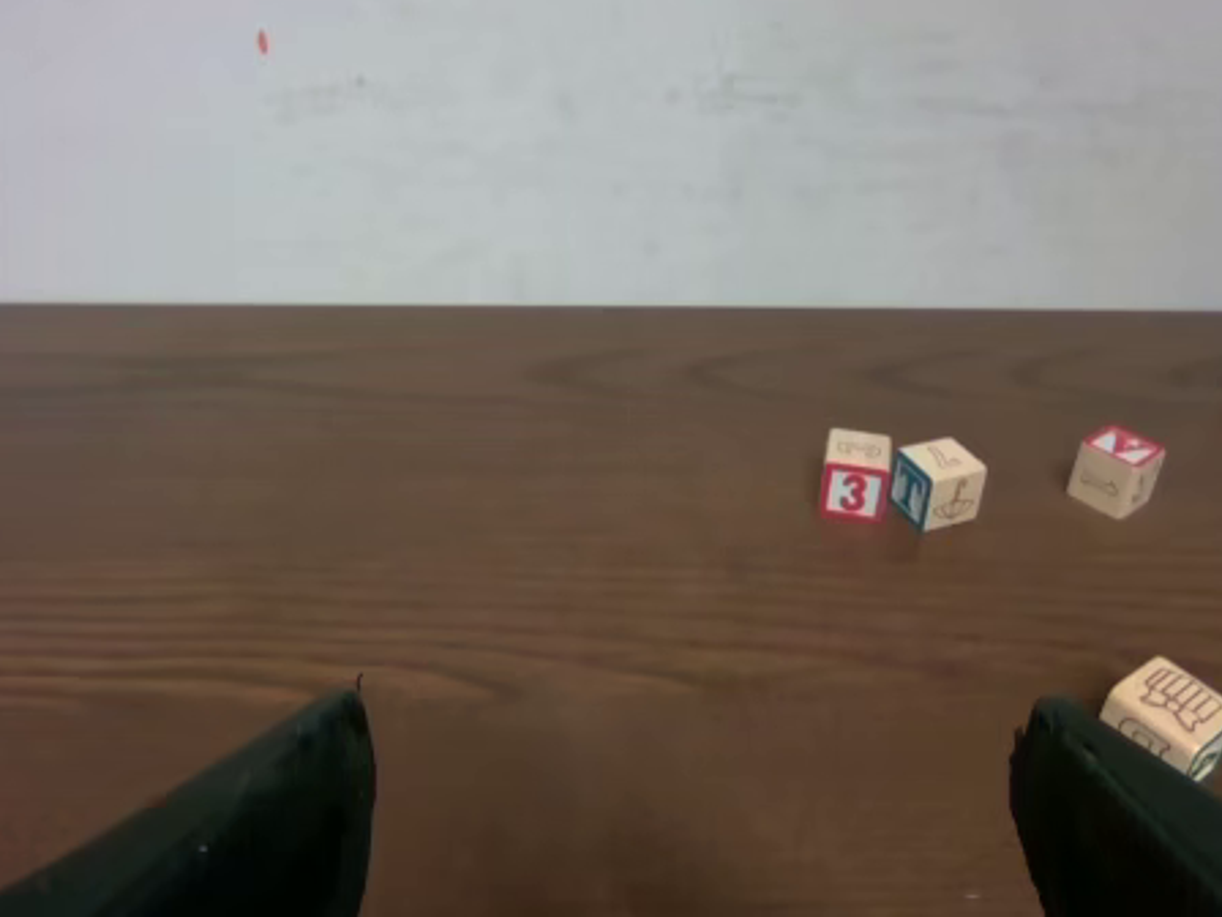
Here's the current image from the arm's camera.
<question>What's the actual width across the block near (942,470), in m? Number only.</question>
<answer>0.041</answer>
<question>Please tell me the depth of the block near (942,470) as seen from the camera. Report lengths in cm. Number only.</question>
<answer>39.6</answer>
